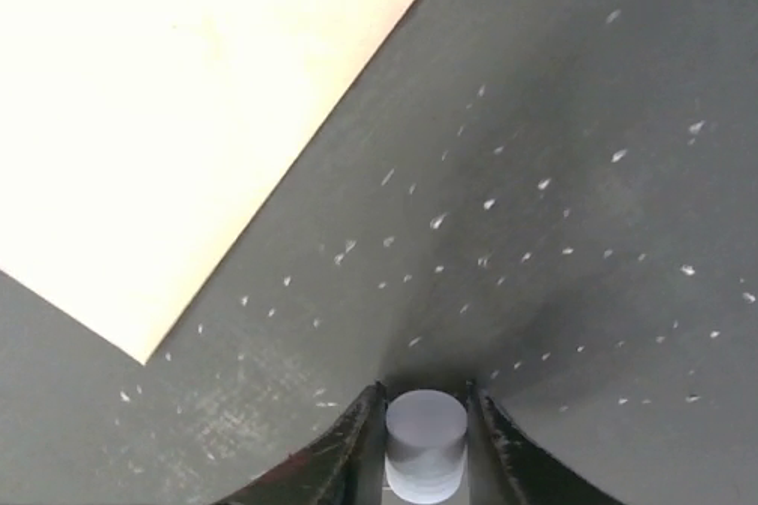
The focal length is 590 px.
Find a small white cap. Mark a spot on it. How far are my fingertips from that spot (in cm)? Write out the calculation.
Where the fingertips would meet: at (427, 397), depth ≈ 14.9 cm
Small white cap: at (427, 421), depth ≈ 14.1 cm
Forward = object depth - fingertip depth = 14.1 - 14.9 = -0.8 cm
Right of the fingertips ≈ 0.0 cm
Down from the fingertips ≈ 0.5 cm
Straight-line distance = √(forward² + right² + down²) = √((-0.8)² + 0.0² + 0.5²) = 0.9 cm
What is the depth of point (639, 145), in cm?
11.5
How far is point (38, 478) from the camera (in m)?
0.185
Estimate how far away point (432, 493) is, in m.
0.145
